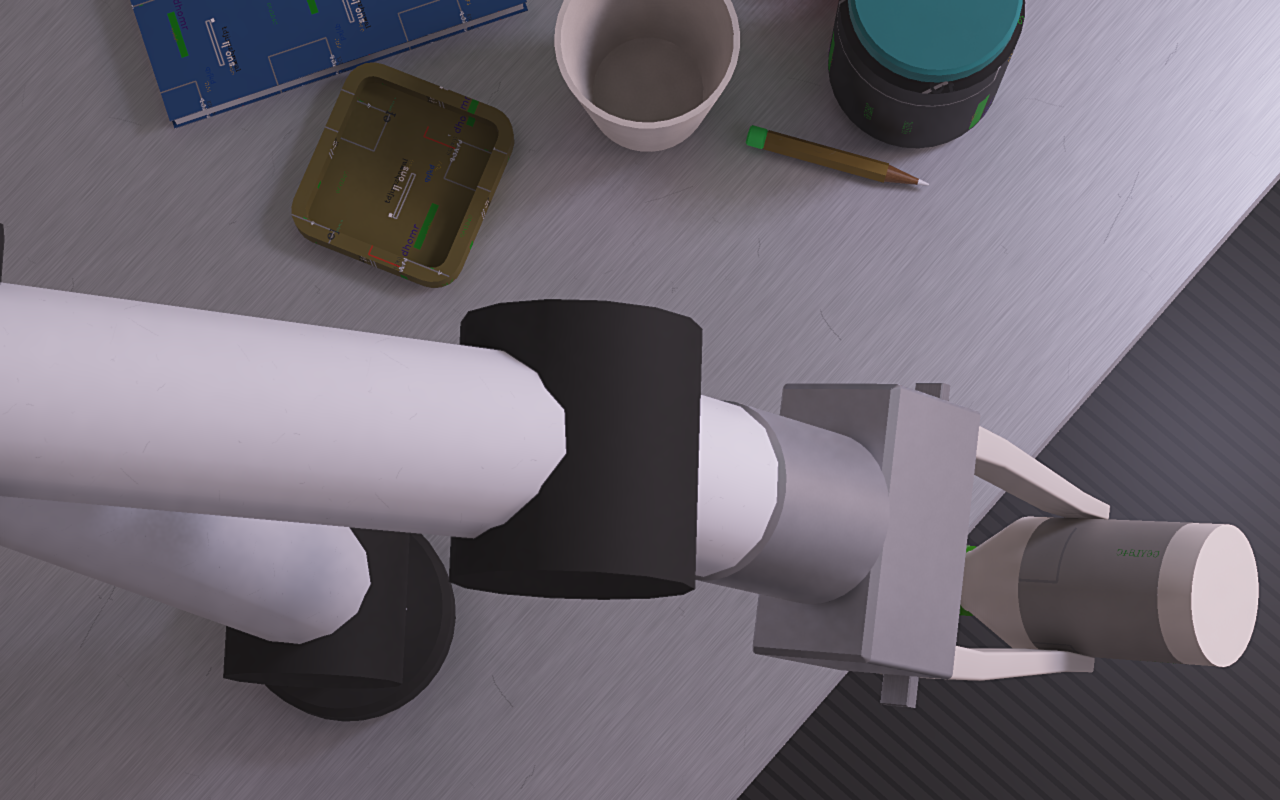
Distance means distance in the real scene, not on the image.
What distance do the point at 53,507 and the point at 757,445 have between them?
0.23 meters

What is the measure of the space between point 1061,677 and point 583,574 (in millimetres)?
1184

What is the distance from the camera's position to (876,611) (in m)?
0.98

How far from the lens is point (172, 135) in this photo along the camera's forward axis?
1398 millimetres

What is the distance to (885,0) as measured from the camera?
4.211 ft

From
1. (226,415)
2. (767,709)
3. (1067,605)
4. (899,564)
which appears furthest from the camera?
(767,709)

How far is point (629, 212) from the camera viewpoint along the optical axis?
1.39 m

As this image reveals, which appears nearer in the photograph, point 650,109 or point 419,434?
point 419,434

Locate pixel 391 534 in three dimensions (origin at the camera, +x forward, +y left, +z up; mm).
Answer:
(1207, 109, -59)

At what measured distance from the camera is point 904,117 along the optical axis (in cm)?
133.9

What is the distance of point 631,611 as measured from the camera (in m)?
1.35

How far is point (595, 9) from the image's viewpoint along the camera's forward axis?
53.19 inches

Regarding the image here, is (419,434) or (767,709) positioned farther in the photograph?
(767,709)

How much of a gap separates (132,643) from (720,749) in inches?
11.54

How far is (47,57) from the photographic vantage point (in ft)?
4.61

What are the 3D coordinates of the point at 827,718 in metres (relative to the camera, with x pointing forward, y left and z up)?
(1.982, -0.135, -0.229)

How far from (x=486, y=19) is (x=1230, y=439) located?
2.717 ft

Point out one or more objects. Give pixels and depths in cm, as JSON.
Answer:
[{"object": "cup", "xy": [647, 64], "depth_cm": 139.9}, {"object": "bottle", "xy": [1116, 589], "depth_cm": 110.0}]
